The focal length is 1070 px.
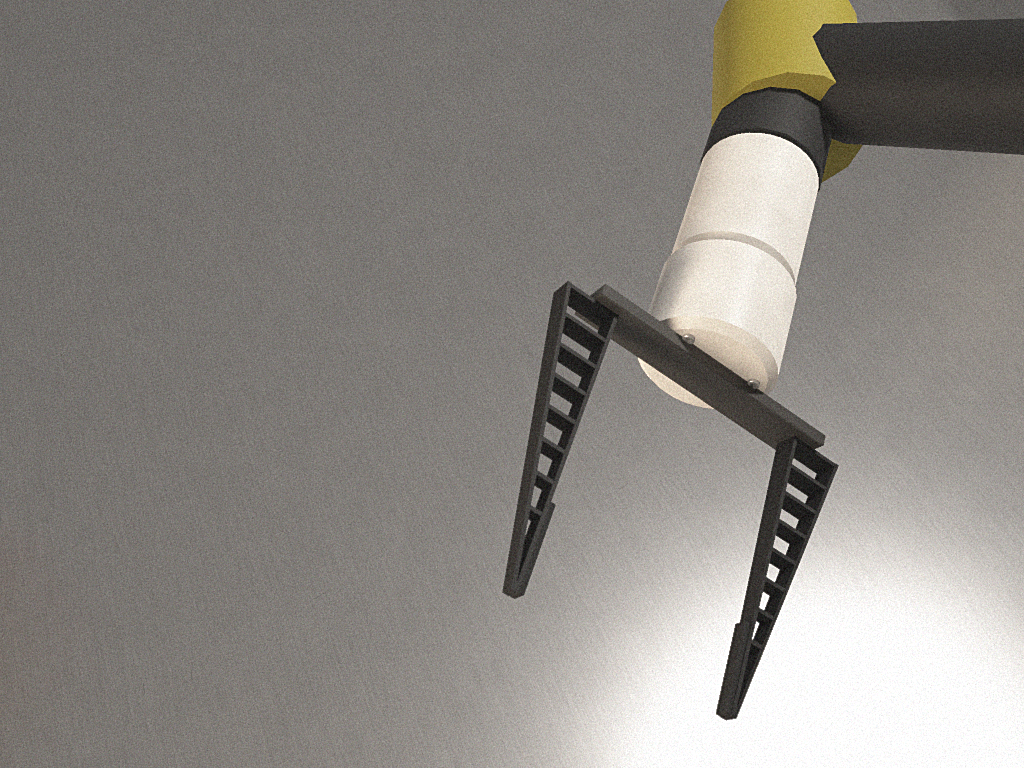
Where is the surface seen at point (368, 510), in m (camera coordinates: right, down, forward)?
(-0.171, 0.151, 1.276)

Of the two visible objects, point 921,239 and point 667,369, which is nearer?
point 667,369

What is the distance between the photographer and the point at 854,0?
1.886 m

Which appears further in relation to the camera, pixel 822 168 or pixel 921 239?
pixel 921 239

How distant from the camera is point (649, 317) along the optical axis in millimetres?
416

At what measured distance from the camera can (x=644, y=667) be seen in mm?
1166

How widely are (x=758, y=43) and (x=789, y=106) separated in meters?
0.042

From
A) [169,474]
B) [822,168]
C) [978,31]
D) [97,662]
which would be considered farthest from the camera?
[169,474]

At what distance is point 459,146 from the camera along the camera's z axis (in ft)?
5.419

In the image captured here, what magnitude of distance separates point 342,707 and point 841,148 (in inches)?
33.08

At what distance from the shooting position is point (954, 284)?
4.913ft

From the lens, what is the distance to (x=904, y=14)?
6.113 feet

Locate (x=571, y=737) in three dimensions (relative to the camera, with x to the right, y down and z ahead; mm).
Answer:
(62, 370, 1120)

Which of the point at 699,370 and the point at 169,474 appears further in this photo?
the point at 169,474

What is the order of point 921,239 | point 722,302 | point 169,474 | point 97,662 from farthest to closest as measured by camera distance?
point 921,239 → point 169,474 → point 97,662 → point 722,302

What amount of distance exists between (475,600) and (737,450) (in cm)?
38.0

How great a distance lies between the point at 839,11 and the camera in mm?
524

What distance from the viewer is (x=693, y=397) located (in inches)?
17.77

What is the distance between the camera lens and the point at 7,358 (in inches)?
55.19

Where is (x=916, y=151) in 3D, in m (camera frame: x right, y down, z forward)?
(0.626, -0.360, 1.657)

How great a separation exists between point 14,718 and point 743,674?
98.9 cm

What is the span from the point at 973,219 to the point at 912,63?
1.224 metres

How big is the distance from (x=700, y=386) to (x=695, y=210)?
82 mm
